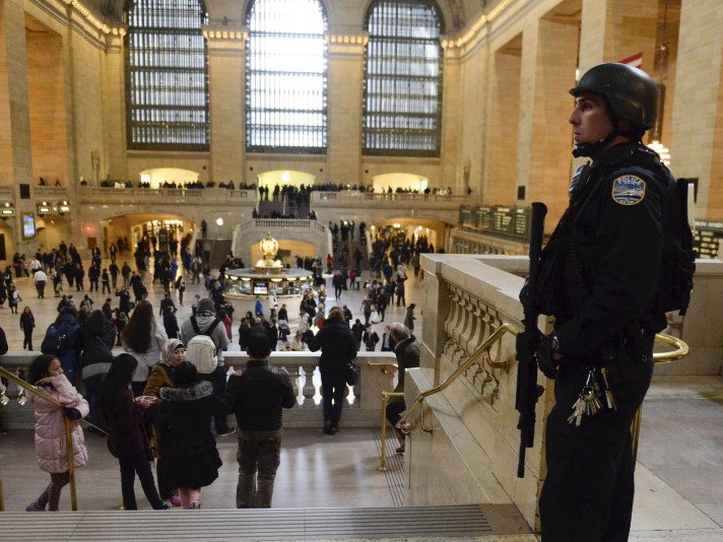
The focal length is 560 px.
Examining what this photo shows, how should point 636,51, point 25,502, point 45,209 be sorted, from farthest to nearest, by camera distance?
point 45,209, point 636,51, point 25,502

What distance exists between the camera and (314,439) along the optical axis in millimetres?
5418

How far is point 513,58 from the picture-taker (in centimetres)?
2916

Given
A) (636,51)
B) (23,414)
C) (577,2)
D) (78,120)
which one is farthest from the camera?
(78,120)

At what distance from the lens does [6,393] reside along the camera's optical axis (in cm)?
539

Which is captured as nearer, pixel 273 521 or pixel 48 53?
pixel 273 521

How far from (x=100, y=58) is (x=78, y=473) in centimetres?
3565

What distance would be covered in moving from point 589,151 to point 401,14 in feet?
126

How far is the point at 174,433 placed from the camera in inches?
139

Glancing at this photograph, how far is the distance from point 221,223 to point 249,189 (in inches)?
110

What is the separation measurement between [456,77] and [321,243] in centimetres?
1687

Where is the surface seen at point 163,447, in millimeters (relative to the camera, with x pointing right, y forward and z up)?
(-1249, 3565, -1114)

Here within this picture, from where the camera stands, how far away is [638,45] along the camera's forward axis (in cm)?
1742

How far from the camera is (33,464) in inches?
182

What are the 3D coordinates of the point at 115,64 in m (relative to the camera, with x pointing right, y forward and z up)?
(-15.40, 35.25, 12.92)

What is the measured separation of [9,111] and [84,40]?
10.2m

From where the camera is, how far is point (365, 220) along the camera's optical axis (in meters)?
30.5

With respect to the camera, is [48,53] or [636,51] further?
[48,53]

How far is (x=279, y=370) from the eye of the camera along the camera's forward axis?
380 cm

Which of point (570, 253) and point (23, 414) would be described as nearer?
point (570, 253)

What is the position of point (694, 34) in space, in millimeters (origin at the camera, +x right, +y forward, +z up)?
(7787, 13195, 5551)

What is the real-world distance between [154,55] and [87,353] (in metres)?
35.6

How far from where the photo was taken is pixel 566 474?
1748mm
